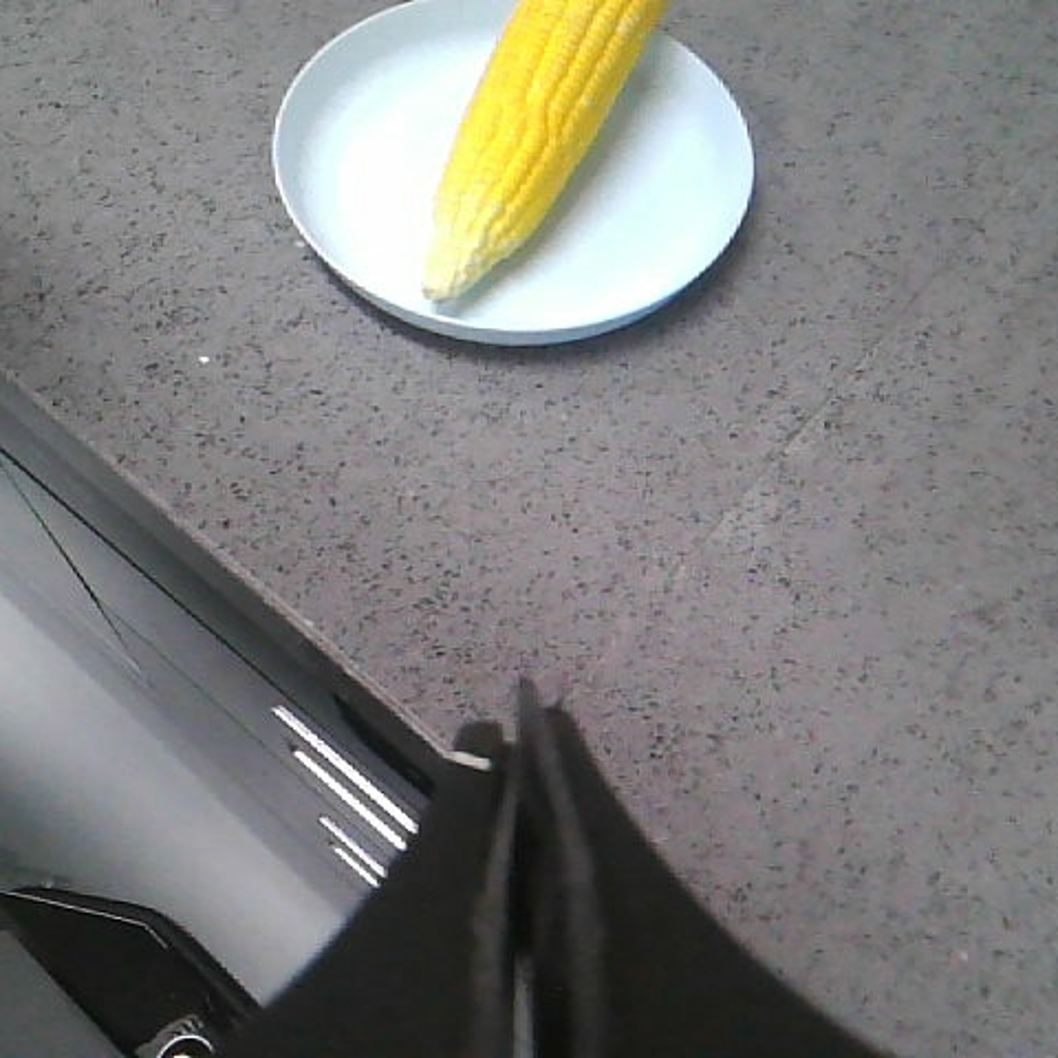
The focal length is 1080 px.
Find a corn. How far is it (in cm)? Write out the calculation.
Position in the image: (565, 56)
Edges: (469, 106), (576, 164)
Size in pixels = √((576 − 469)² + (164 − 106)²) = 122 px
Real size ≈ 4.5 cm
Depth = focal length × real size ÷ size in pixels = 1080 × 4.5 ÷ 122 = 39.8 cm
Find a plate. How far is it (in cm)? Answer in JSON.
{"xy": [653, 203], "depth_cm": 43.5}
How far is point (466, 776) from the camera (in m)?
0.098
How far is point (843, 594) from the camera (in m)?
0.355
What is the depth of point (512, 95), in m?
0.398
